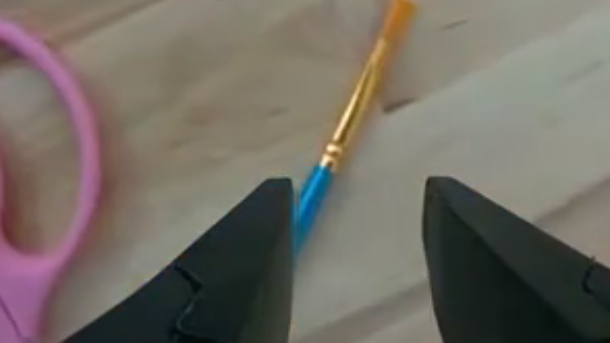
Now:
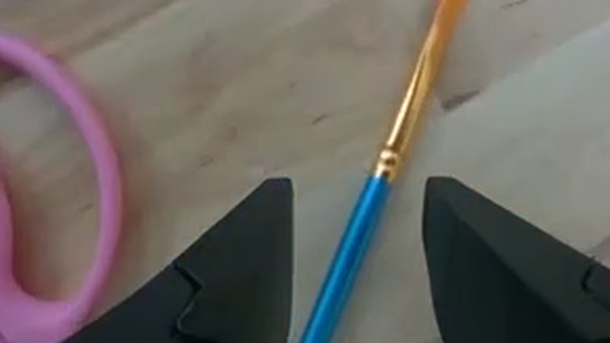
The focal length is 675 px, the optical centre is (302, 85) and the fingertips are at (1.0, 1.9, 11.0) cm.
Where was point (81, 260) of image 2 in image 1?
[62, 221]
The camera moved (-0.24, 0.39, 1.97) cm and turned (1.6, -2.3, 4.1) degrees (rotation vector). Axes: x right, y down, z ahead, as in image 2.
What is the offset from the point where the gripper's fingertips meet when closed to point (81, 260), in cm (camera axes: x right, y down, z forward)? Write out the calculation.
In image 1: (62, 221)
Lens distortion: small, but the parallax is too slight for a reliable depth
Depth ≈ 12.1 cm
Right of the camera = (x - centre x) × depth / focal length = (81 - 302) × 12.1 / 675 = -4.0 cm
Down from the camera = (y - centre y) × depth / focal length = (260 - 85) × 12.1 / 675 = 3.1 cm
From the fingertips = (right, down, depth) - fingertips = (-4.0, 3.1, 12.1) - (1.0, 1.9, 11.0) = (-5.0, 1.2, 1.1) cm
Between the fingers? maybe
